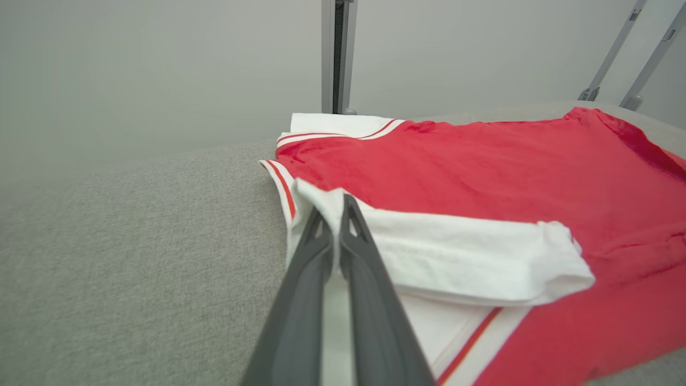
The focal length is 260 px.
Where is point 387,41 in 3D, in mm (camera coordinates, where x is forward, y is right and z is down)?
(585, 97, -376)

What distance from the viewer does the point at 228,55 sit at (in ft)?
1.594

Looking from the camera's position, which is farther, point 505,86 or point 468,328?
point 505,86

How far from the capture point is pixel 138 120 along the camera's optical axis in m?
0.494

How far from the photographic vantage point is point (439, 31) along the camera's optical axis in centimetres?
61.1

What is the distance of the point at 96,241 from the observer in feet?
0.564

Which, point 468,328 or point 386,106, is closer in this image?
point 468,328

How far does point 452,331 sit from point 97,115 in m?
0.662

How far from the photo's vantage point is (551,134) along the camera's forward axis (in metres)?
0.300

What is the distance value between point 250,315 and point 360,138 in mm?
212

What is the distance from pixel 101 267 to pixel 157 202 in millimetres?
66

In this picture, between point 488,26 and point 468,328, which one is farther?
point 488,26

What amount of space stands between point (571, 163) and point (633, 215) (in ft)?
0.241

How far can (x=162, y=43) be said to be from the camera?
17.16 inches

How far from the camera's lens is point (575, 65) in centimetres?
83.4

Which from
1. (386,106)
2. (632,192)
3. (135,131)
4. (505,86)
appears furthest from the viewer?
(505,86)

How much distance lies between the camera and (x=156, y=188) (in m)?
0.220

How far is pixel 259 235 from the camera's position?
7.04 inches

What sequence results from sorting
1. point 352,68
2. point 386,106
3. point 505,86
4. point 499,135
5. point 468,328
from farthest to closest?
point 505,86 → point 386,106 → point 352,68 → point 499,135 → point 468,328

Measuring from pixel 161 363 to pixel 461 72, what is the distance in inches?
33.06

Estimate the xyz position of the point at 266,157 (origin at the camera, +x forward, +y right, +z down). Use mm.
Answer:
(263, -80, -49)

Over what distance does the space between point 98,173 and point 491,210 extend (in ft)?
1.172

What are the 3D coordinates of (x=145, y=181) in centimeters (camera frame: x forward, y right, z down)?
(23.0, -18.2, -2.1)
